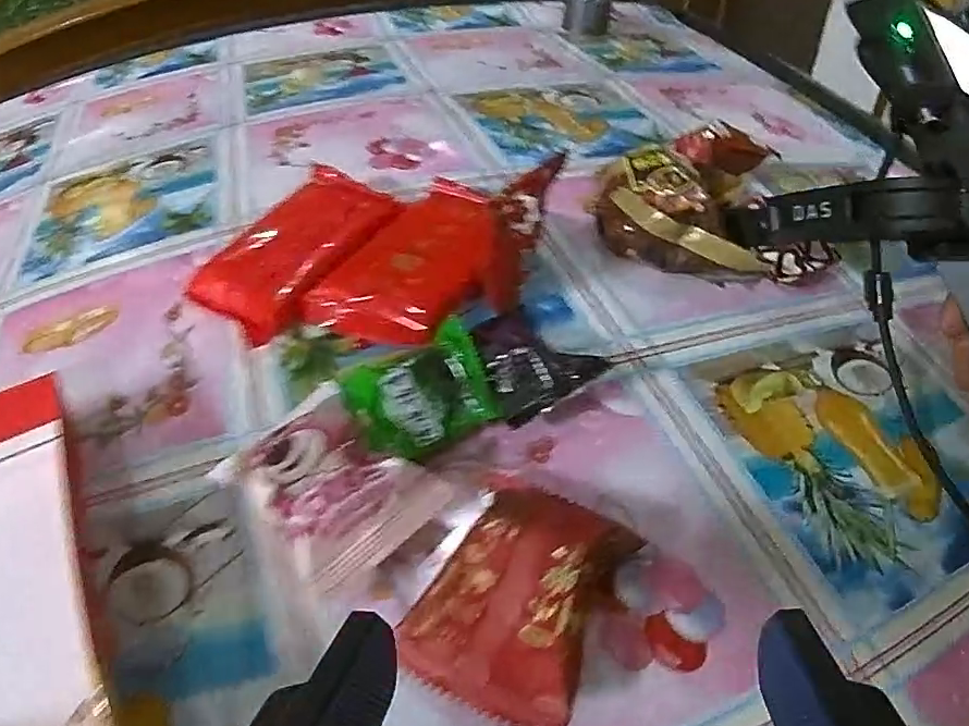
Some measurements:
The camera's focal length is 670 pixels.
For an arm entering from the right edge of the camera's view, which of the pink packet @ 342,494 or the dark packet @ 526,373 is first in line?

The dark packet

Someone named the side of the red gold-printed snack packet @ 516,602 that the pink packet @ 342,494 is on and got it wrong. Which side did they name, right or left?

Right

